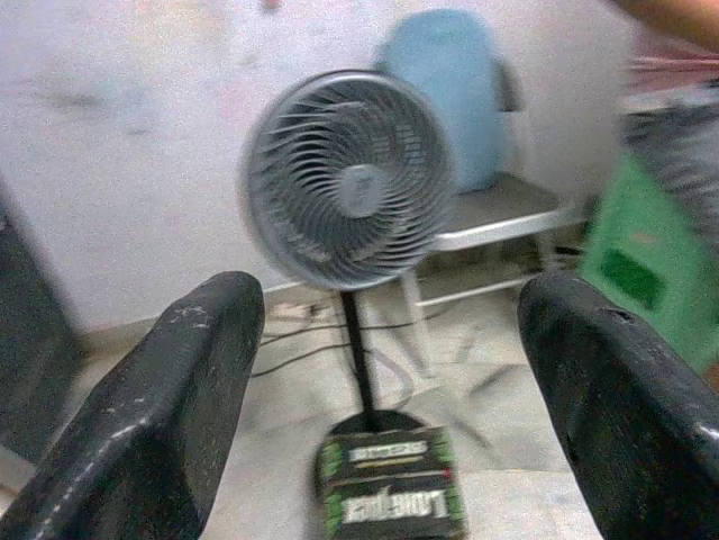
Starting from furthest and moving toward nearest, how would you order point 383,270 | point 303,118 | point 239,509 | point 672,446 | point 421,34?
point 421,34
point 239,509
point 383,270
point 303,118
point 672,446

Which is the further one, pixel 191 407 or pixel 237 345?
pixel 237 345

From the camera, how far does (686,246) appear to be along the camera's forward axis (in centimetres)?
79.6

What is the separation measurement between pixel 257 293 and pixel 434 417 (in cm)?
100.0

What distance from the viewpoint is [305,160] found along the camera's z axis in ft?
1.645

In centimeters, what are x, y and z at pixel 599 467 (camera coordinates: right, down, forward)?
(3.6, 3.0, 7.0)

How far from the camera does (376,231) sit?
563 millimetres

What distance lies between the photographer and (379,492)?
2.482ft

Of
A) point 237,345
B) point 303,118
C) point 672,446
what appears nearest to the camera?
point 672,446

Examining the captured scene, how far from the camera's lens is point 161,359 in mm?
62

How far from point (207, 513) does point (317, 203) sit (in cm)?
46.4

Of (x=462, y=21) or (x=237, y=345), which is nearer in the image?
(x=237, y=345)

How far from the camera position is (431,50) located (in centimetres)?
106.7

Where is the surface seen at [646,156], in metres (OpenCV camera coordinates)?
(0.492, -0.198, 0.787)

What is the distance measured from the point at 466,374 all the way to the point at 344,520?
51.4cm

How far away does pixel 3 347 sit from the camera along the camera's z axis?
947 mm

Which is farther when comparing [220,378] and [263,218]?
[263,218]

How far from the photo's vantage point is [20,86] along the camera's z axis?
97.8 cm

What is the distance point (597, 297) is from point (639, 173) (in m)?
0.938

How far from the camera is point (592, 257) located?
3.293 ft

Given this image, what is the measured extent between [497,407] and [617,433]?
1.048 metres

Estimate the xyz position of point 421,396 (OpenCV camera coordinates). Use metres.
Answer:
(0.138, 0.297, 1.080)
